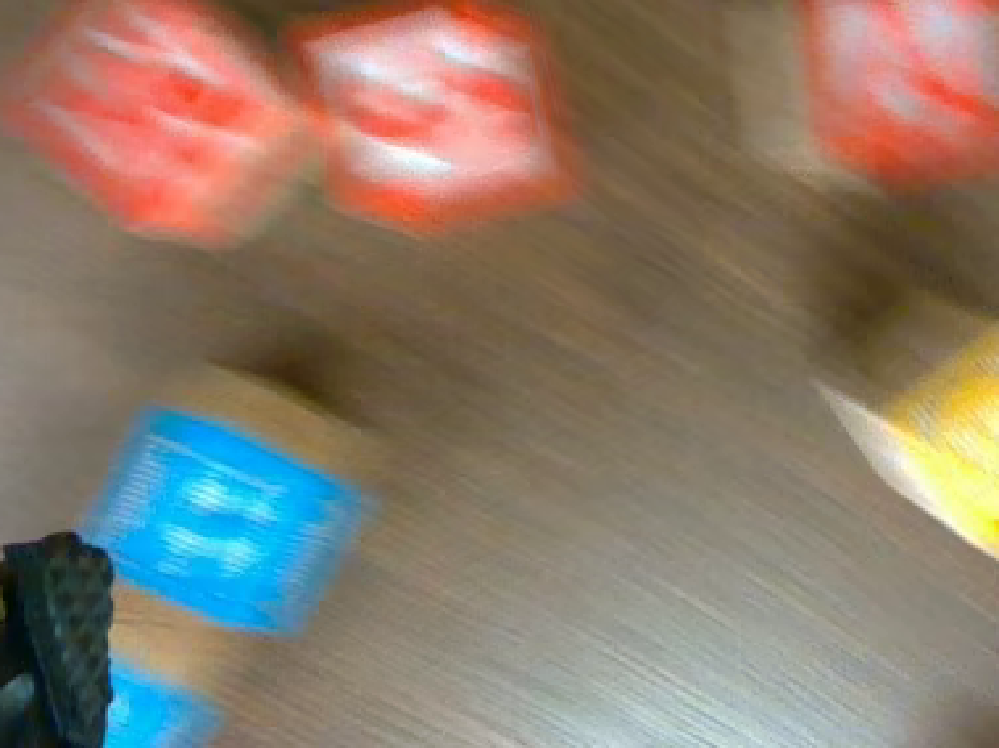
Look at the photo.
What's the lateral misalignment of the cube near <146, 101> relative to the jaws? [centimetres] Don't use digits.
Left: six centimetres.

How far must you still advance to be level with the cube near <146, 101>? [centimetres] Don't use digits.
Six centimetres.

Is the cube near <146, 101> higher or lower than the gripper's aim point in the wrist camera, and by what distance? [centimetres] Don't use digits.
Up: four centimetres.

